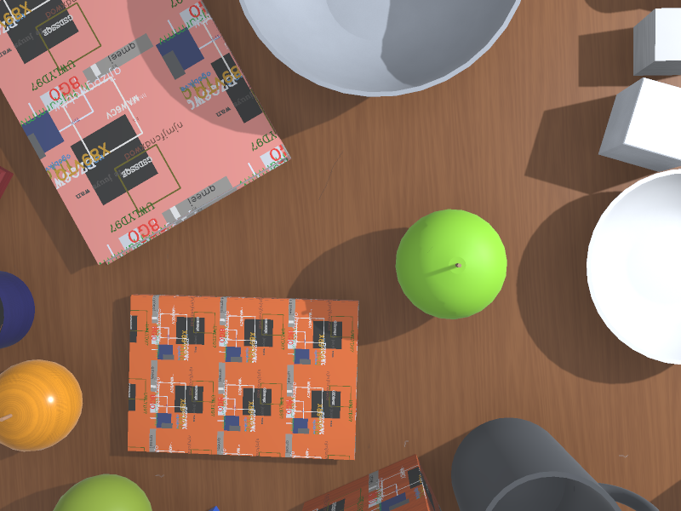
What's the range from the camera to the block seen at (645, 126), in mm? -> Around 407mm.
Looking at this photo, what's the depth of the point at (532, 481), in mm? -> Around 454mm.
how far is the block seen at (645, 126) from the book seen at (243, 376) in real life
(in mm) -> Around 328mm.
Where along the depth axis is the book seen at (243, 376), counting from the camera, in mm? -> Around 458mm.
Let me know whether the point at (229, 402) is farther from the camera than 300mm. -> Yes.
